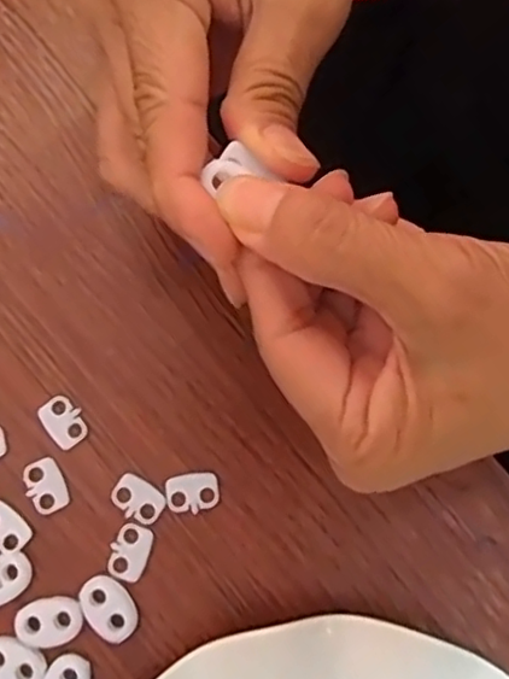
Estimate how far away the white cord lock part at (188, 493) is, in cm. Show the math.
Edges: (164, 493), (220, 493)
Real span: about 2.0 cm
Apparent span = 220 - 164 = 56 px
Focal length: about 730 px
Depth = focal length * real span / apparent span = 730 * 2.0 / 56 = 26.1 cm
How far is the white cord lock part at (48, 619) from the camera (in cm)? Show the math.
Edges: (13, 623), (83, 623)
Real span: about 2.4 cm
Apparent span = 83 - 13 = 70 px
Depth = focal length * real span / apparent span = 730 * 2.4 / 70 = 25.0 cm
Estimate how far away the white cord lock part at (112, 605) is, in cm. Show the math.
Edges: (87, 580), (130, 636)
Real span: about 2.4 cm
Apparent span = sqrt((130 - 87)^2 + (636 - 580)^2) = 71 px
Depth = focal length * real span / apparent span = 730 * 2.4 / 71 = 24.7 cm
